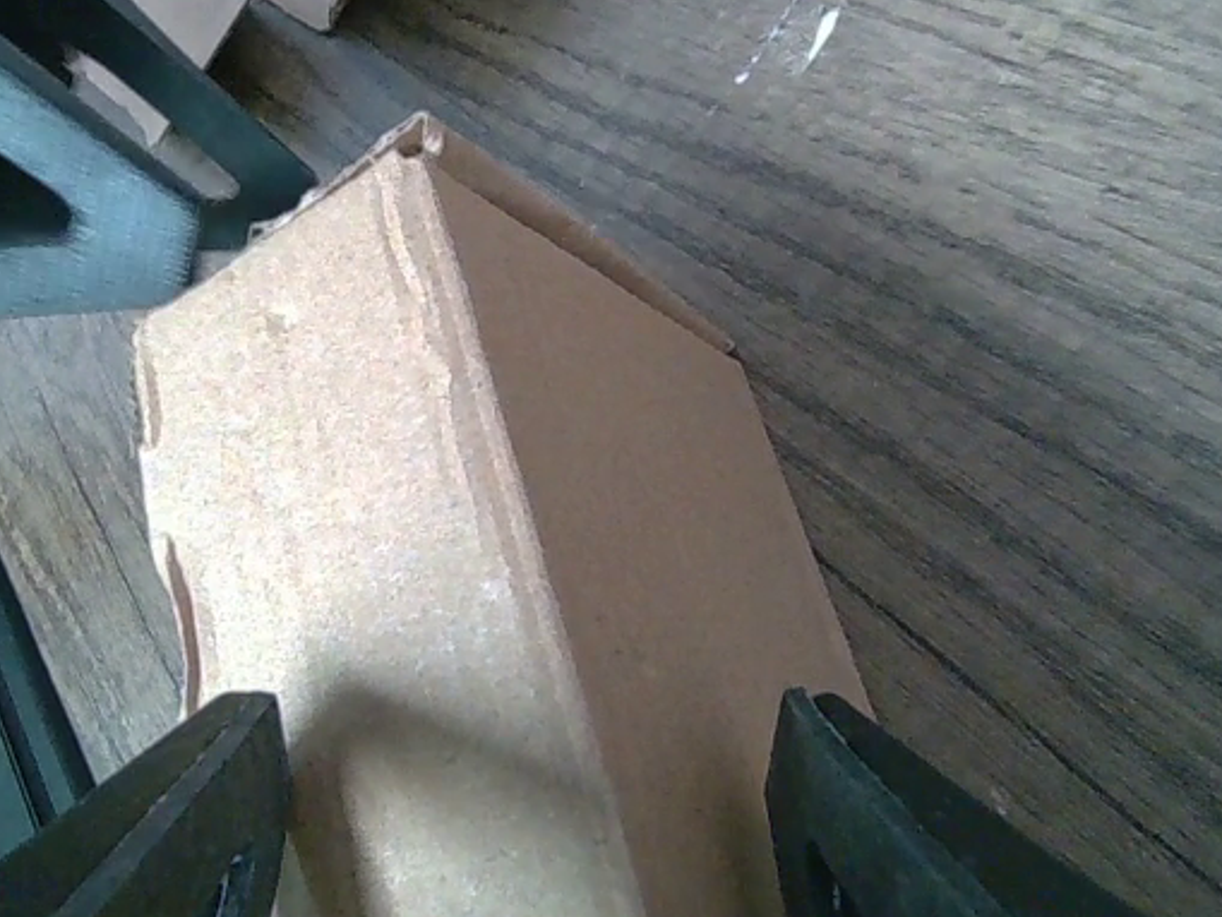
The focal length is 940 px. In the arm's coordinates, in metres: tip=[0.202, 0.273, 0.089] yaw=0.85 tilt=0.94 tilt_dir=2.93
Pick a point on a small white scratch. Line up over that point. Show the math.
Small white scratch: at (831, 15)
Spot straight below the gripper: (529, 748)
Offset right in the picture ≈ 0.024 m
Offset up in the picture ≈ 0.139 m
Picture right, in the arm's axes = (cos(yaw), sin(yaw)) = (cos(0.85), sin(0.85)) = (0.660, 0.751)
Picture up, in the arm's axes = (-sin(yaw), cos(yaw)) = (-0.751, 0.660)
Move = offset right × picture right + offset up × picture up = 0.024 × (0.660, 0.751) + 0.139 × (-0.751, 0.660) = (-0.089, 0.110) m
New position = tip + move = (0.202, 0.273) + (-0.089, 0.110) = (0.113, 0.383) m
Length of the move = √((-0.089)² + 0.110²) = 0.141 m
Lined up before the move (within 0.02 m)? 0.141 ≥ 0.02, so no
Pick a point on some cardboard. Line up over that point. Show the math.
Cardboard: at (474, 512)
Spot straight below the gripper: (529, 748)
Offset right in the picture ≈ 0.002 m
Offset up in the picture ≈ 0.022 m
Picture right, in the arm's axes = (cos(yaw), sin(yaw)) = (cos(0.85), sin(0.85)) = (0.660, 0.751)
Picture up, in the arm's axes = (-sin(yaw), cos(yaw)) = (-0.751, 0.660)
Move = offset right × picture right + offset up × picture up = 0.002 × (0.660, 0.751) + 0.022 × (-0.751, 0.660) = (-0.015, 0.016) m
New position = tip + move = (0.202, 0.273) + (-0.015, 0.016) = (0.187, 0.289) m
Length of the move = √((-0.015)² + 0.016²) = 0.022 m
Lined up before the move (within 0.02 m)? 0.022 ≥ 0.02, so no
